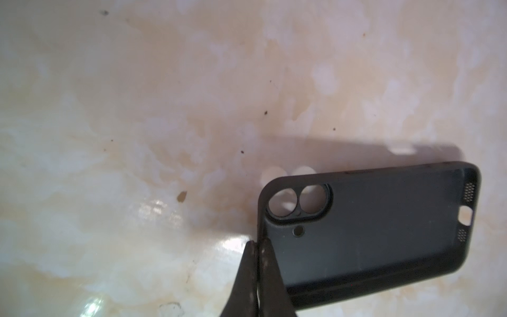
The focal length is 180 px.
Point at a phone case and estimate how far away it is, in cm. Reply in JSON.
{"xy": [370, 236], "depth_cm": 11.5}
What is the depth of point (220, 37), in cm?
8.6
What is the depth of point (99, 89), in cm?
8.1
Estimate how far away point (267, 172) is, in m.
0.103
